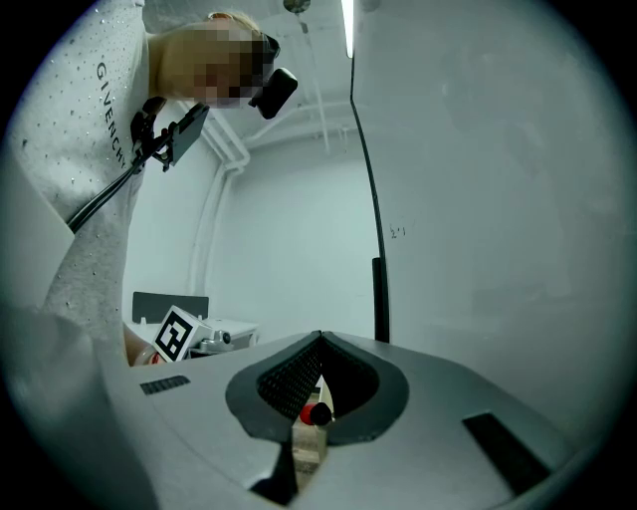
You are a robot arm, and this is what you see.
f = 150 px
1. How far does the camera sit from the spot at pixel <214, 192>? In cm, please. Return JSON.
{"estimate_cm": 177}
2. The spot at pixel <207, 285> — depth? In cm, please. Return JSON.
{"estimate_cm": 163}
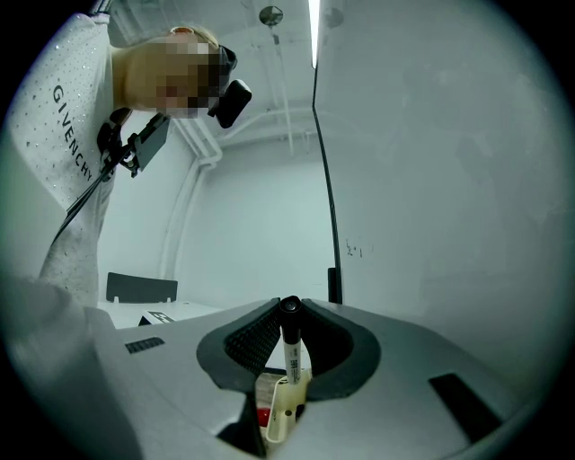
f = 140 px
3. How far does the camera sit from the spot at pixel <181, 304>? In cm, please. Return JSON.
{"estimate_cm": 129}
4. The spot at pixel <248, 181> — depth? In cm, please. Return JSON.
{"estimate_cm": 201}
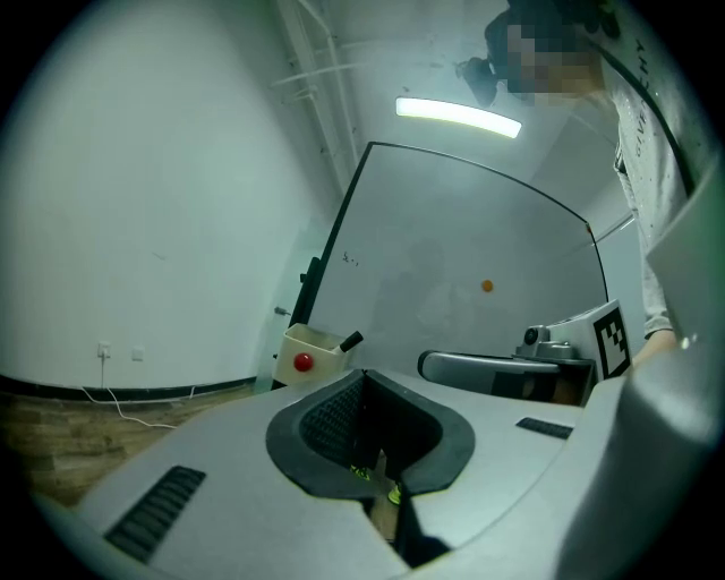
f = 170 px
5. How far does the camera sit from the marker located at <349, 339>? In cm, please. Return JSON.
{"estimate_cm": 28}
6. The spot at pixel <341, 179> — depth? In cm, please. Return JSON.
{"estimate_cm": 262}
